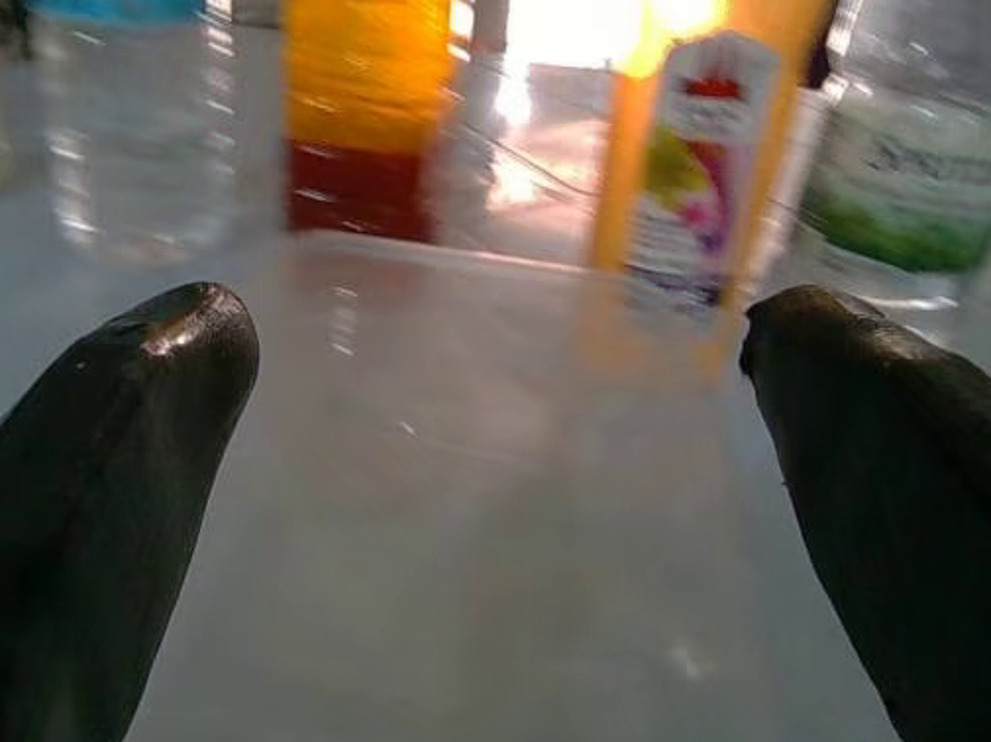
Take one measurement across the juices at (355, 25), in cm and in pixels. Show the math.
True size ≈ 5.9 cm
Edge pixels: (283, 25), (450, 25)
Size in the image = 450 - 283 = 167 px
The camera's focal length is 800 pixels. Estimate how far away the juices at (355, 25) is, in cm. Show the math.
Depth = focal length × true size / size in the image = 800 × 5.9 / 167 = 28.3 cm
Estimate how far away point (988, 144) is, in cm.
23.0
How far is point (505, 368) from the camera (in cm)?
26.4
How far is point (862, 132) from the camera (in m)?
0.252
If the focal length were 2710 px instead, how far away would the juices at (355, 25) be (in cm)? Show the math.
Depth = focal length × true size / size in the image = 2710 × 5.9 / 167 = 95.7 cm
